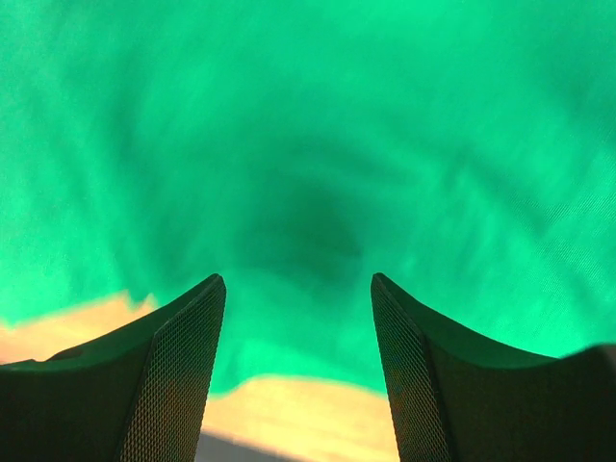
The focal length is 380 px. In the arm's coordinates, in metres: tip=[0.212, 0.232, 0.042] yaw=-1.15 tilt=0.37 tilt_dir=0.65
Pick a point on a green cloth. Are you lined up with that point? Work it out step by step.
Green cloth: at (295, 149)
Where the gripper would land: (302, 250)
Error right in the picture ~ -0.001 m
Error up in the picture ~ 0.047 m
Picture right, in the arm's axes = (cos(yaw), sin(yaw)) = (cos(-1.15), sin(-1.15)) = (0.408, -0.913)
Picture up, in the arm's axes = (-sin(yaw), cos(yaw)) = (0.913, 0.408)
Move = error right * picture right + error up * picture up = -0.001 * (0.408, -0.913) + 0.047 * (0.913, 0.408) = (0.043, 0.020) m
New position = tip + move = (0.212, 0.232) + (0.043, 0.020) = (0.255, 0.252) m
Length of the move = sqrt(0.043**2 + 0.020**2) = 0.047 m
Lined up (within 0.02 m)? 0.047 >= 0.02, so no
